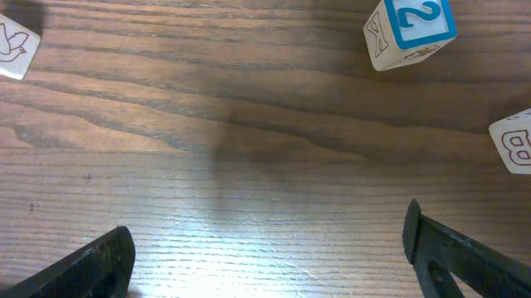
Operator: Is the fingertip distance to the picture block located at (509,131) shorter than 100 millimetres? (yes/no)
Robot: No.
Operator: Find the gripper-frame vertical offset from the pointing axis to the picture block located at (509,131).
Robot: Up 21 millimetres.
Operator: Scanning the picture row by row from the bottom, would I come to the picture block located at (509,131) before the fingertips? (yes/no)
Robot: No.
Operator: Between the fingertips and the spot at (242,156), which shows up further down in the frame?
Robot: The fingertips.
